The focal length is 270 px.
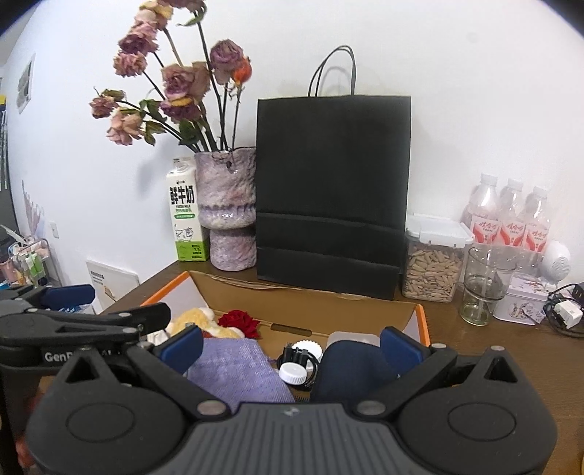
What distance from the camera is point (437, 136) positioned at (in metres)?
0.411

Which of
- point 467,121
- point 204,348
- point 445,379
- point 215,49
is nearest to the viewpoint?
point 445,379

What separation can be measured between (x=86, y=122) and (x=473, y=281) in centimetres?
125.9

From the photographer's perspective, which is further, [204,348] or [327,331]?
[327,331]

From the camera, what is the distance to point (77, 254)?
1.058 meters

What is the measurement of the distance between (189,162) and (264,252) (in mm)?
267

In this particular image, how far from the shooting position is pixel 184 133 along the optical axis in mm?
448

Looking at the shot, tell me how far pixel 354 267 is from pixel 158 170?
59.4 cm

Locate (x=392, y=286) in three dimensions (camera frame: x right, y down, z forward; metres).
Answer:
(0.169, 0.038, 0.437)

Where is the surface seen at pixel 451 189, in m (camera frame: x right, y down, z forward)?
(0.304, -0.142, 0.443)

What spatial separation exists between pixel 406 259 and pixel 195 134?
0.445 meters

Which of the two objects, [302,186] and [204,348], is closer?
[204,348]

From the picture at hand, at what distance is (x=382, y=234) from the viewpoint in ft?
1.347

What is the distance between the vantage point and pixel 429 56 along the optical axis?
13.54 inches

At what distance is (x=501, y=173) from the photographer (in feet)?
1.265

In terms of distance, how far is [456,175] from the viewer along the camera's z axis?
0.428m

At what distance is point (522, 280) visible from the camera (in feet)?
1.172

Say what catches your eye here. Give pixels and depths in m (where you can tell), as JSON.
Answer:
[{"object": "dark blue pouch", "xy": [350, 369], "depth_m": 0.220}, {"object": "desk", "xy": [475, 340], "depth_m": 0.333}, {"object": "glass", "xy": [482, 289]}, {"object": "purple cloth", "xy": [237, 369], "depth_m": 0.257}, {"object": "seed jar", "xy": [433, 267], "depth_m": 0.407}]
